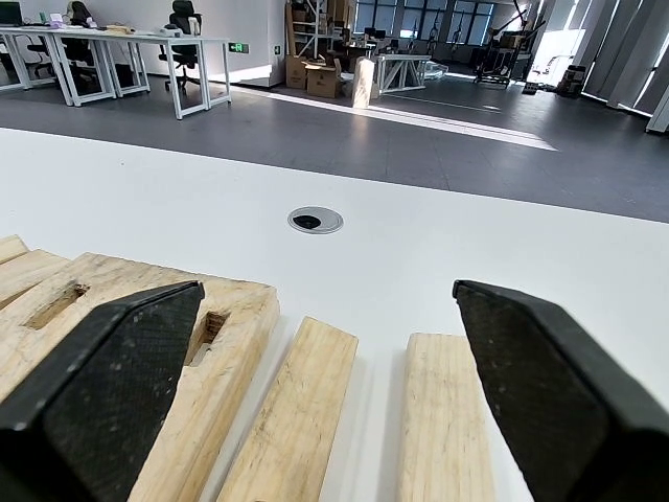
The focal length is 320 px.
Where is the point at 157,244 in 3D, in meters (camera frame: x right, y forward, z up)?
(-0.152, 0.278, 0.023)

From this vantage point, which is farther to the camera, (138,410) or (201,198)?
(201,198)

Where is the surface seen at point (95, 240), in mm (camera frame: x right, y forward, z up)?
(-204, 275, 26)

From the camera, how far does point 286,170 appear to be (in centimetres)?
43.2

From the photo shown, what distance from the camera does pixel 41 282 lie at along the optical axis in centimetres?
19.2

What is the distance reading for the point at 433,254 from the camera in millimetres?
298

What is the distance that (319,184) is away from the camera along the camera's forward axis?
1.328 feet

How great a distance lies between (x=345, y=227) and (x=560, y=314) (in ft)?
0.88

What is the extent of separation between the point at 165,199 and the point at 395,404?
311 millimetres

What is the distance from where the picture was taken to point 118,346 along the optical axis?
63 millimetres

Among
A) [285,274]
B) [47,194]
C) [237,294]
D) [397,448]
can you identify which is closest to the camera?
[397,448]

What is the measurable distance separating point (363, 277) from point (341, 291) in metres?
0.03

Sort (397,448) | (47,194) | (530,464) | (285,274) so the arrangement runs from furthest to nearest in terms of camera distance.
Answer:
(47,194)
(285,274)
(397,448)
(530,464)

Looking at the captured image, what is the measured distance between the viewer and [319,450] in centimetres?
13.4

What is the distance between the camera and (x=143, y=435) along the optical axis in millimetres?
69

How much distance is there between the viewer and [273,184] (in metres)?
0.40

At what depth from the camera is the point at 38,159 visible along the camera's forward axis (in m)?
0.40

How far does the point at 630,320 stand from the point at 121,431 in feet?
1.08

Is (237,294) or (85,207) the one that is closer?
(237,294)

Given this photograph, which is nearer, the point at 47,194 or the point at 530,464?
the point at 530,464

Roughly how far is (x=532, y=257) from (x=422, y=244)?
0.346 ft

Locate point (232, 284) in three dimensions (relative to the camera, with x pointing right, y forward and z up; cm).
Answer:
(-6.4, 20.3, -0.9)

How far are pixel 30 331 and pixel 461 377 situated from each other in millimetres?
226
